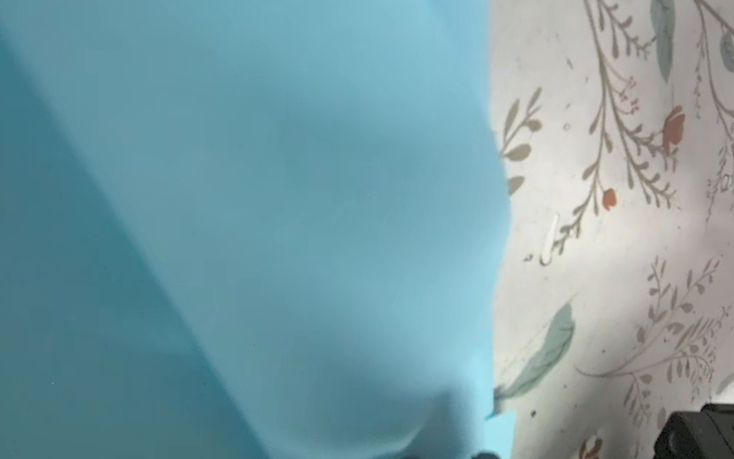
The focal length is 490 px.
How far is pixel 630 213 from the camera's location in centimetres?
11.8

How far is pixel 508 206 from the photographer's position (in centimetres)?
9.1

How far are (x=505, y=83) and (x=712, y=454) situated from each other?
11.6 centimetres

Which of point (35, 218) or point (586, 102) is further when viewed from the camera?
point (586, 102)

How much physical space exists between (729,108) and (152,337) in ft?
0.523

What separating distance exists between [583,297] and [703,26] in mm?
75

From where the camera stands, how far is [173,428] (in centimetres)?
7.2

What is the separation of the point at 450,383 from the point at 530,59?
59 millimetres

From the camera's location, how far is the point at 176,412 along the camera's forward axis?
72mm

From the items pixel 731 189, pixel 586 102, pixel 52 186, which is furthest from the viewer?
pixel 731 189

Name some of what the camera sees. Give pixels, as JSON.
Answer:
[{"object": "paper", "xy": [134, 147]}]

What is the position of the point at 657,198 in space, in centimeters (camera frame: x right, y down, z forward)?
(8.0, -0.8, 12.3)

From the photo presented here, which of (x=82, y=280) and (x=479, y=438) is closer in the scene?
(x=82, y=280)

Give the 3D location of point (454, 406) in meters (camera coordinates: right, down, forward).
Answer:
(0.017, 0.032, 0.096)

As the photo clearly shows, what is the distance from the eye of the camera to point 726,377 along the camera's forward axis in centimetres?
19.3

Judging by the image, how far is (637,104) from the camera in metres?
0.108

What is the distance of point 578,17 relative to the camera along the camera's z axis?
0.295 ft

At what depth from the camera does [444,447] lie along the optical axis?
0.098m
